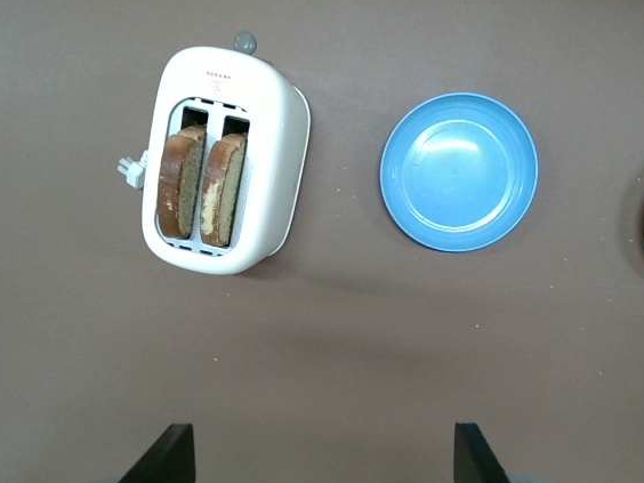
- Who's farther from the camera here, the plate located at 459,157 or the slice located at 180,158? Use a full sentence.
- Comparing the plate located at 459,157 with the slice located at 180,158, the object at greater depth is the plate.
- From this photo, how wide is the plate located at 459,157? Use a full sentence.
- The width of the plate located at 459,157 is 19.7 cm.
